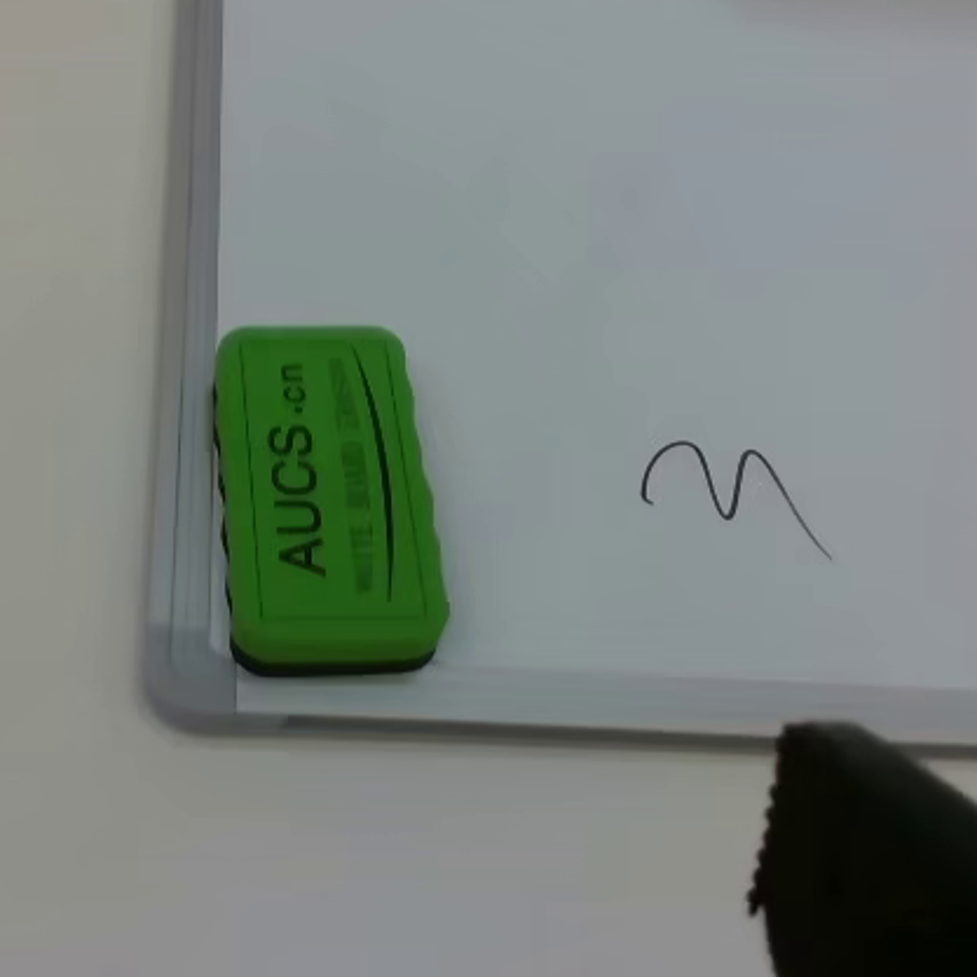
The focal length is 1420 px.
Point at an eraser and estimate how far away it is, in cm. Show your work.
Pixel: (322, 500)
Edges: (224, 507), (429, 491)
Span in the image = sqrt((429 - 224)^2 + (507 - 491)^2) = 206 px
Physical span: about 5.9 cm
Depth = focal length * physical span / span in the image = 1420 * 5.9 / 206 = 40.7 cm
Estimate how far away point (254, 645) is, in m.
0.379
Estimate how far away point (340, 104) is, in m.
0.533
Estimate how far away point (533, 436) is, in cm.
45.2
